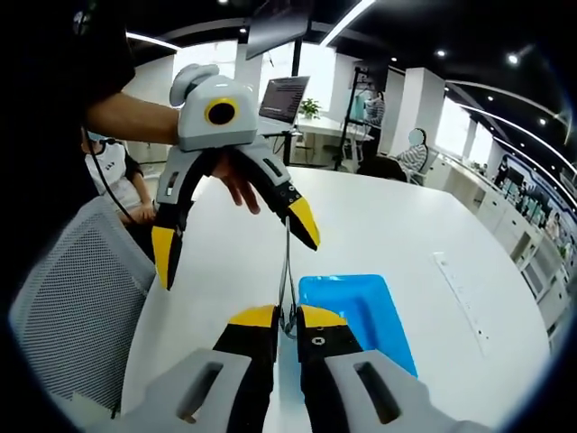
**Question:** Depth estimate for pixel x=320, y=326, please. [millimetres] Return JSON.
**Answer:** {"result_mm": 83}

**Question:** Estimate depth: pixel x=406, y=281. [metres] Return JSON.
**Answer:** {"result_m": 0.298}

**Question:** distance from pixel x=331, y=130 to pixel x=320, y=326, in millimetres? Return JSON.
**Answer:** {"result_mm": 2129}

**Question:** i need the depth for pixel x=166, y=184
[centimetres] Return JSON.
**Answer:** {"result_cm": 13.9}

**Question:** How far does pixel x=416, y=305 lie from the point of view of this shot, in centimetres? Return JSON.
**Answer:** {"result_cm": 25.5}

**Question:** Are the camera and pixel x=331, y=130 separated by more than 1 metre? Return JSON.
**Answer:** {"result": true}

